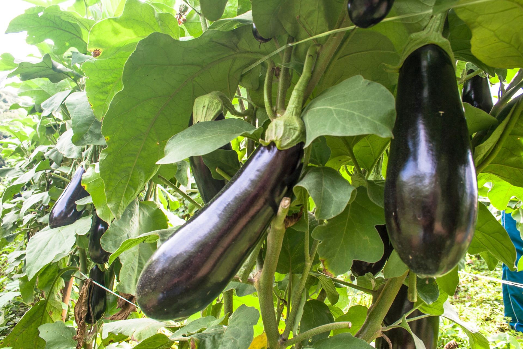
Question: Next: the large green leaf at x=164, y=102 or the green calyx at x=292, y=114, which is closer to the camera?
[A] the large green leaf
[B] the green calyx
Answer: [B]

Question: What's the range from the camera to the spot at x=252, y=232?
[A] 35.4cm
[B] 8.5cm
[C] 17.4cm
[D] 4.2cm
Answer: [A]

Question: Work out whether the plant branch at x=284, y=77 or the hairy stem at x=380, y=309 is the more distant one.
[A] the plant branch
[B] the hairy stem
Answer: [B]

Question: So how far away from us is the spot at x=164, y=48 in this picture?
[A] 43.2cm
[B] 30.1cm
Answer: [A]

